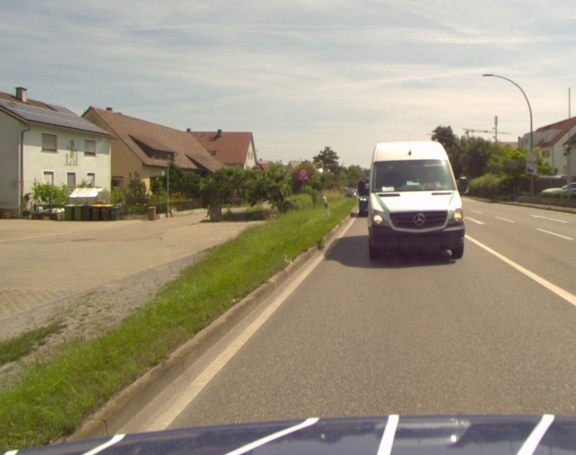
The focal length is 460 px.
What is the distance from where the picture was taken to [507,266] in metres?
8.36

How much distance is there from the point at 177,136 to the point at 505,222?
57.0 meters

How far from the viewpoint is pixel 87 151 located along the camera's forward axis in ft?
141

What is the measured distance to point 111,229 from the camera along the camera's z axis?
93.1ft

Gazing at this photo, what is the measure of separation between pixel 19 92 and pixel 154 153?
14980 millimetres

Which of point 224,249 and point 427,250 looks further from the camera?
point 224,249

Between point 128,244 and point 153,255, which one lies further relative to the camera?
point 128,244

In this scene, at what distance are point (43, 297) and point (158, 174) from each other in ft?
141

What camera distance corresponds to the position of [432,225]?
841 cm

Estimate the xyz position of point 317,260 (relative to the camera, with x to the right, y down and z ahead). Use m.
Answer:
(0.79, 0.73, 10.34)

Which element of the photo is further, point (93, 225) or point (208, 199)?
point (208, 199)

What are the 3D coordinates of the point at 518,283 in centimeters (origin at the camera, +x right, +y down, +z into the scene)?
(379, 95, 690)

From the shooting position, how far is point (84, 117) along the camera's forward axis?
52208 millimetres

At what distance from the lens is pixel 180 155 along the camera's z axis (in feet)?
204

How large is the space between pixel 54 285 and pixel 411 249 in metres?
8.11

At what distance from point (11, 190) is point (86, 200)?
4.52 metres

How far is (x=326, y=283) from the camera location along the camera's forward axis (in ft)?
25.9

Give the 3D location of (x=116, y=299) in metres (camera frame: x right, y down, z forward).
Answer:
(-3.03, 1.32, 9.92)

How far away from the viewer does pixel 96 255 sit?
16.9 meters

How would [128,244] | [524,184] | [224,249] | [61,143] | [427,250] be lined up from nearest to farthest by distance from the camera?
[427,250]
[224,249]
[128,244]
[524,184]
[61,143]

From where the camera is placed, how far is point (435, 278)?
7671 mm

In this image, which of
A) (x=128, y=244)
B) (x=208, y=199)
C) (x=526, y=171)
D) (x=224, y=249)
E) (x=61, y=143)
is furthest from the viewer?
(x=208, y=199)

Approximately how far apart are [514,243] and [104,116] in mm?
48853
